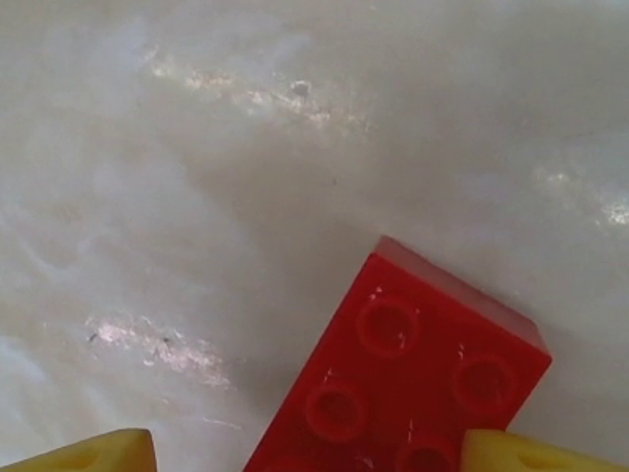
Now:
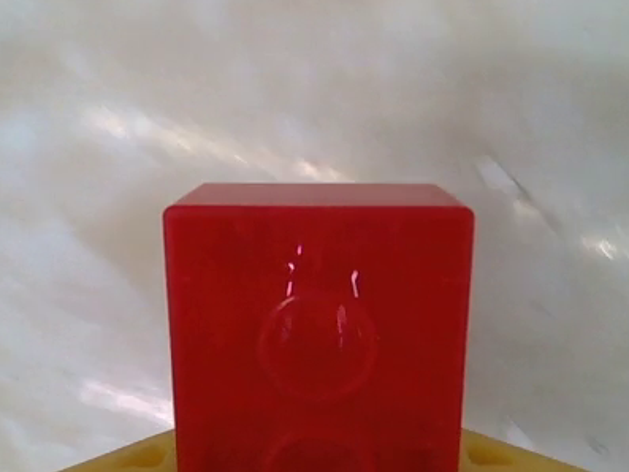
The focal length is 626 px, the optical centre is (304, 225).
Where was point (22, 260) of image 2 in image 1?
[122, 204]
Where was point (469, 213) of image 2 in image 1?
moved
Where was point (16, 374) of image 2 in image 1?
[103, 337]
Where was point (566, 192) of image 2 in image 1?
out of view
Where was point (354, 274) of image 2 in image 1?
moved
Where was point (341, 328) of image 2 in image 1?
moved
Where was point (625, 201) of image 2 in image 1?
out of view
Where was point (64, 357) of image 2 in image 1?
[163, 322]
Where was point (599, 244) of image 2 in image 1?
out of view
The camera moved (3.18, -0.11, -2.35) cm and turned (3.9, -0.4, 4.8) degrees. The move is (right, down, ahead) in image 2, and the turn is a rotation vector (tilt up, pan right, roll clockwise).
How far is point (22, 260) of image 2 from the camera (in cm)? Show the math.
Match in image 1: (122, 204)
Lens distortion: small
With the camera's turn undone = (122, 204) rotated by (-3.9, 0.4, -4.8) degrees = (127, 262)
Parallax in x = 127 − 22 = 105 px
Pixels from centre = 127 − 304 = -177 px
Depth = (focal length × move right − pixels from centre × move ahead) ÷ parallax = (626 × 3.18 − (-177) × (-2.35)) ÷ 105 = (1990.68 − 415.95) ÷ 105 = 1574.73 ÷ 105 = 15.0 cm
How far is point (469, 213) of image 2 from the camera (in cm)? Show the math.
Match in image 1: it moved, so can't triangulate
Depth ≈ 6.2 cm
